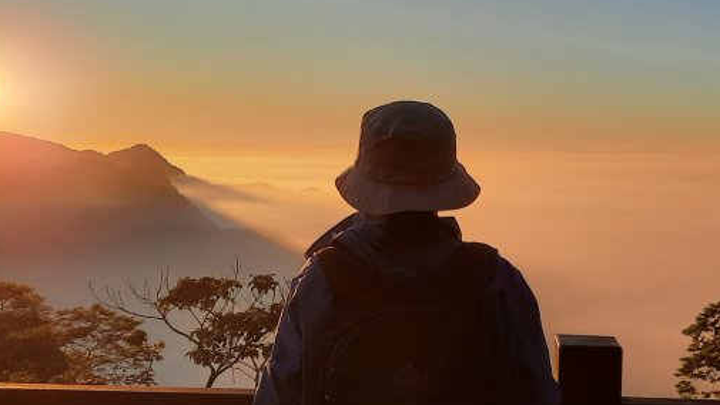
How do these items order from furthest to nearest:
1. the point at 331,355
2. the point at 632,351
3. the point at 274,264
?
the point at 274,264 → the point at 632,351 → the point at 331,355

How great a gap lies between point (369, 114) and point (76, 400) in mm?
1414

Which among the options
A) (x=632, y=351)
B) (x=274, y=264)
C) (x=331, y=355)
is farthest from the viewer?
(x=274, y=264)

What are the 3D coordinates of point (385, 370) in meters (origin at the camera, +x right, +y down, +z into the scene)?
(0.06, 0.36, 1.95)

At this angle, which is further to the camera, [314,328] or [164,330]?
[164,330]

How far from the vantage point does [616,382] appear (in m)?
2.61

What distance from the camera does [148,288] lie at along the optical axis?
11.5 meters

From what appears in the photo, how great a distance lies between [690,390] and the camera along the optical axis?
72.2 ft

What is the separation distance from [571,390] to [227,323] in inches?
395

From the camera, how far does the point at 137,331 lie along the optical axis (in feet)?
57.9

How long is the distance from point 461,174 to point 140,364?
16.0 m

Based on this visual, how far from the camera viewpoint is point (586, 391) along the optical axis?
8.57 ft

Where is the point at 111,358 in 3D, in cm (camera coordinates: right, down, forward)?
(-471, 299, 1777)

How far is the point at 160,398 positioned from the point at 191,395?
0.10 m

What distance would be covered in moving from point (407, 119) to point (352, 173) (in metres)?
0.18

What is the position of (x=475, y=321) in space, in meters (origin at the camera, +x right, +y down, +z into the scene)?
(0.26, 0.26, 1.99)

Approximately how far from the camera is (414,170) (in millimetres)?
2088

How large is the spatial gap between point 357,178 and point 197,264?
10.9 metres

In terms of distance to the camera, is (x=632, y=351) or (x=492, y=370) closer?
(x=492, y=370)

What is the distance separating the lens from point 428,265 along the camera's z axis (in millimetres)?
2031

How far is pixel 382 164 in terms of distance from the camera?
6.93ft

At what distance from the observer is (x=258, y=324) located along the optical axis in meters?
12.4

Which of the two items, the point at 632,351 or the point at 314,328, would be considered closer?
the point at 314,328
